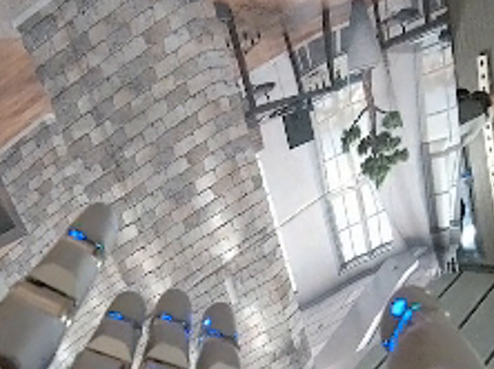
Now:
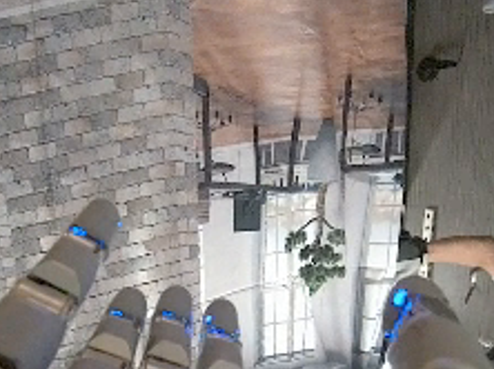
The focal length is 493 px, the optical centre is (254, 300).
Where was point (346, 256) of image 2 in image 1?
[405, 137]
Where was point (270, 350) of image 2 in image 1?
[350, 253]
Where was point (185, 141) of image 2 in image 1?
[223, 74]
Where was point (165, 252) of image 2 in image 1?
[231, 191]
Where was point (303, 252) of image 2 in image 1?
[361, 147]
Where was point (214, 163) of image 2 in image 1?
[255, 86]
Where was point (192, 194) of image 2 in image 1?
[242, 126]
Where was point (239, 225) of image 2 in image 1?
[293, 141]
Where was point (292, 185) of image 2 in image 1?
[335, 82]
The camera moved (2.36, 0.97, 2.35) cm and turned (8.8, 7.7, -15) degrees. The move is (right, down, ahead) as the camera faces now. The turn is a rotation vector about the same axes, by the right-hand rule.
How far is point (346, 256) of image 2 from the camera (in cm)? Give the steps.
Same point in image 1: (405, 137)
Lens distortion: small, but non-square pixels can throw off triangulation
Depth ≈ 105.1 cm
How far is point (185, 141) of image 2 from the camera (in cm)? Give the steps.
Same point in image 1: (223, 74)
Lens distortion: small, but non-square pixels can throw off triangulation
Depth ≈ 71.6 cm
